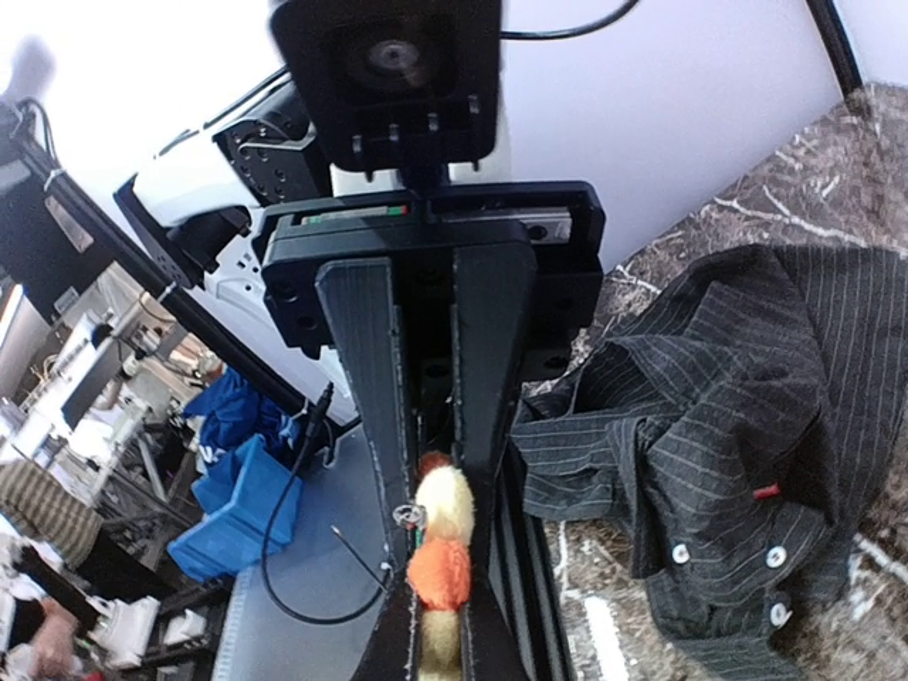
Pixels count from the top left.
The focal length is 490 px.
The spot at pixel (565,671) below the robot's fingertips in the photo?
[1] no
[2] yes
2
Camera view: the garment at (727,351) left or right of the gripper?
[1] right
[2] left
1
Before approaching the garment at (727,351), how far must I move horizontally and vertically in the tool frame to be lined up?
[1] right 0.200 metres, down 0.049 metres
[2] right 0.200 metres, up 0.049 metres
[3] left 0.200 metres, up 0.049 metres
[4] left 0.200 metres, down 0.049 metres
1
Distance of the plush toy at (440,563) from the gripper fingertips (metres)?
0.018 metres
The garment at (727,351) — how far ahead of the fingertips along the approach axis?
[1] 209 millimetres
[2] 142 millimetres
1
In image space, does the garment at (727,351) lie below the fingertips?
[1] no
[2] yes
1
